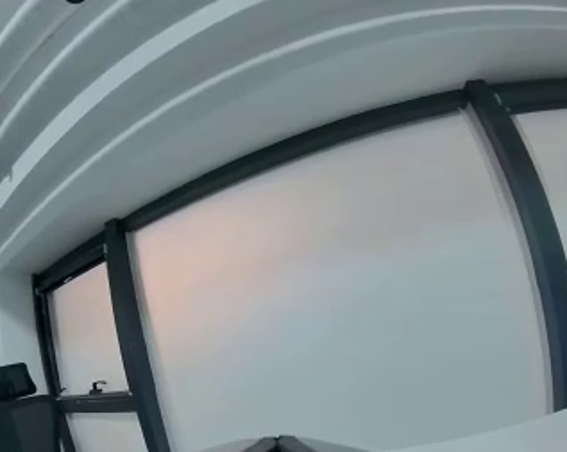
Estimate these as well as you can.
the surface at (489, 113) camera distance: 871 mm
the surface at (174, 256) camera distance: 1163 mm
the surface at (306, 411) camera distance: 815 mm
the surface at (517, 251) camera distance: 779 mm
